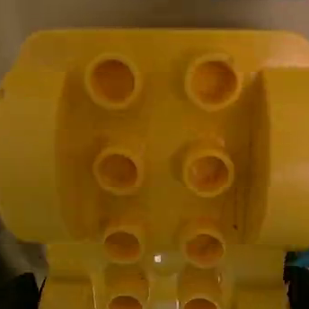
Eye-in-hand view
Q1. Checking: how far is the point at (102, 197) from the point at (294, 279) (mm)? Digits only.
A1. 54

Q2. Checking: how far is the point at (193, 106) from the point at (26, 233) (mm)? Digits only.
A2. 38

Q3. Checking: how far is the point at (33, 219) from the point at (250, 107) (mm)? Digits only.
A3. 42

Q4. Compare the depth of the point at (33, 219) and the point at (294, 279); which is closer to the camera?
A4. point at (33, 219)

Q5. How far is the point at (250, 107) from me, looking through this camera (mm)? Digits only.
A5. 60

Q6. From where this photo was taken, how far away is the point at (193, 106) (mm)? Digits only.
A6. 61

